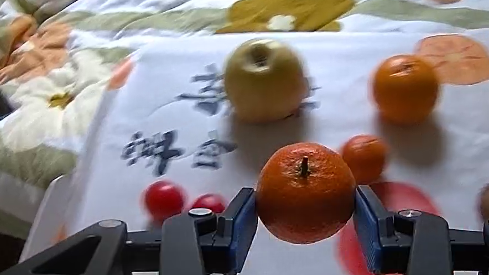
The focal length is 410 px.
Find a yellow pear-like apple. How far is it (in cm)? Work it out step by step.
Position in the image: (265, 80)
Edges: (252, 40), (277, 120)
Apparent size = sqrt((277 - 252)^2 + (120 - 40)^2) = 84 px
True size ≈ 6.8 cm
Distance from the camera = focal length * true size / apparent size = 410 * 6.8 / 84 = 33.2 cm
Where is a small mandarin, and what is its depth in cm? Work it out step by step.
Position in the image: (365, 158)
Edges: (355, 136), (379, 179)
Apparent size = sqrt((379 - 355)^2 + (179 - 136)^2) = 49 px
True size ≈ 3.6 cm
Distance from the camera = focal length * true size / apparent size = 410 * 3.6 / 49 = 30.1 cm
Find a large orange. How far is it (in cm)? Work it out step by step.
Position in the image: (405, 87)
Edges: (406, 54), (406, 125)
Apparent size = 125 - 54 = 71 px
True size ≈ 5.8 cm
Distance from the camera = focal length * true size / apparent size = 410 * 5.8 / 71 = 33.5 cm
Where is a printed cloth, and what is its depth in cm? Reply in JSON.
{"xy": [469, 133], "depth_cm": 33.1}
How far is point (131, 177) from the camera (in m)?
0.316
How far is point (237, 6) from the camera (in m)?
0.838
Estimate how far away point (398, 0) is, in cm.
79.6
